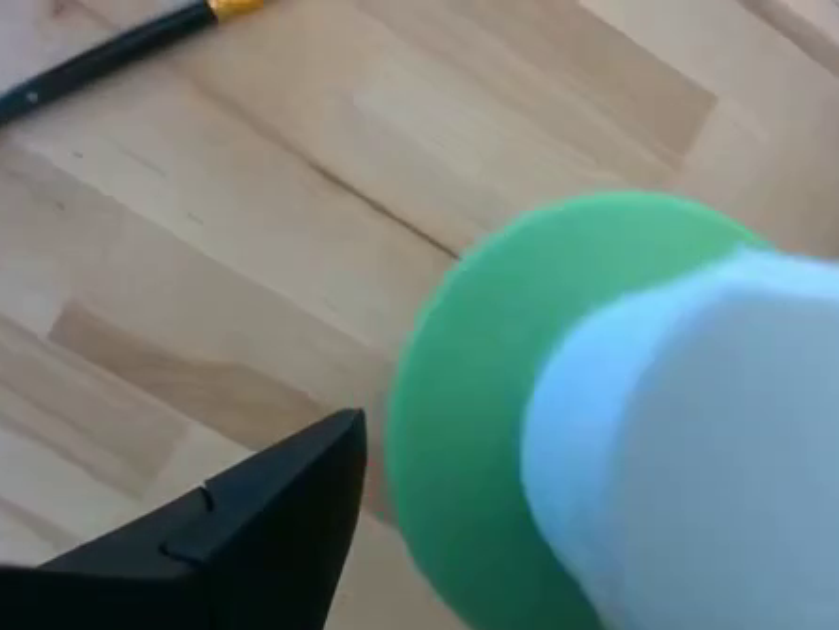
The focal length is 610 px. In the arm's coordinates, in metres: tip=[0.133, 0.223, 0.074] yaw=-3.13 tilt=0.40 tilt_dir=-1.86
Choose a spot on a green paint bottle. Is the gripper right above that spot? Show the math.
Green paint bottle: pixel (488, 358)
Going straight down, the gripper lands at: (502, 396)
Gap right in the image: about -0.018 m
Gap up in the image: about 0.015 m
Image right, in the arm's axes = (cos(yaw), sin(yaw)) = (cos(-3.13), sin(-3.13)) = (-1.000, -0.012)
Image up, in the arm's axes = (-sin(yaw), cos(yaw)) = (0.012, -1.000)
Move = gap right * image right + gap up * image up = -0.018 * (-1.000, -0.012) + 0.015 * (0.012, -1.000) = (0.018, -0.015) m
Goal = tip + move = (0.133, 0.223) + (0.018, -0.015) = (0.151, 0.208) m
Length of the move = sqrt(0.018^2 + (-0.015)^2) = 0.023 m
Lined up (within 0.02 m)? 0.023 >= 0.02, so no
